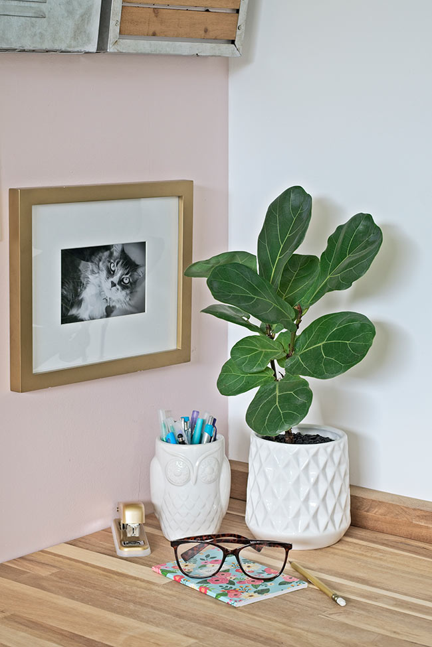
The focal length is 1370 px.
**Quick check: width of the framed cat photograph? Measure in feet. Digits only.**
1.0

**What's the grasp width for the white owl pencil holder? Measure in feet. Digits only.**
0.3

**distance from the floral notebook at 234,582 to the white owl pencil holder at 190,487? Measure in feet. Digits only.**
0.6

